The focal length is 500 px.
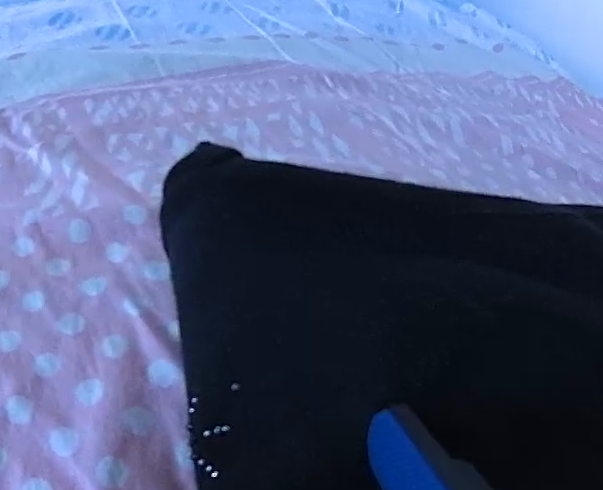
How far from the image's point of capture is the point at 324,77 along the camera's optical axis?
35.7 cm

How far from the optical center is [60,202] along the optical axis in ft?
0.67

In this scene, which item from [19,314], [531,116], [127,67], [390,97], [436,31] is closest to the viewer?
[19,314]

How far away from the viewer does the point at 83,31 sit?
0.36m

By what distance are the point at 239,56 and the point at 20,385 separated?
11.58 inches

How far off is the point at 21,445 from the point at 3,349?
39 mm

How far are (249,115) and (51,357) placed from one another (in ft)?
0.63

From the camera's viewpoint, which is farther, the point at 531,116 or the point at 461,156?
the point at 531,116

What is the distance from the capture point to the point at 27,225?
19.1 centimetres

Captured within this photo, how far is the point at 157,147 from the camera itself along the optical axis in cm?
25.1

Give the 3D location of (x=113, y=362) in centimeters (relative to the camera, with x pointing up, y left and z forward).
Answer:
(-4.0, 6.3, 15.7)

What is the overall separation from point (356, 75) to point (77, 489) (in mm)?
340

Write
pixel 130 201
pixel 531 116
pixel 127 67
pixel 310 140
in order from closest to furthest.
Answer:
1. pixel 130 201
2. pixel 310 140
3. pixel 127 67
4. pixel 531 116

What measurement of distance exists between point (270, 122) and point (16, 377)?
207 millimetres

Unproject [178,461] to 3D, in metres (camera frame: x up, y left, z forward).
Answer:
(-0.067, 0.035, 0.139)

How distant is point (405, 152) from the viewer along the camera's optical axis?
302 mm

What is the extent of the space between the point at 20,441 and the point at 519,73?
53.5cm

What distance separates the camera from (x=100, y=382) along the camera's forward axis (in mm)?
150

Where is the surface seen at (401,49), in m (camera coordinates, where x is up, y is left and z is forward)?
(0.181, -0.104, 0.444)

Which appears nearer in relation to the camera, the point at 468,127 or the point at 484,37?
the point at 468,127

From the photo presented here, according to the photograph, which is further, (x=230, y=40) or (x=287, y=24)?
(x=287, y=24)

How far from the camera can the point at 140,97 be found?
287 mm

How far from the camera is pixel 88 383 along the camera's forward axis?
149mm
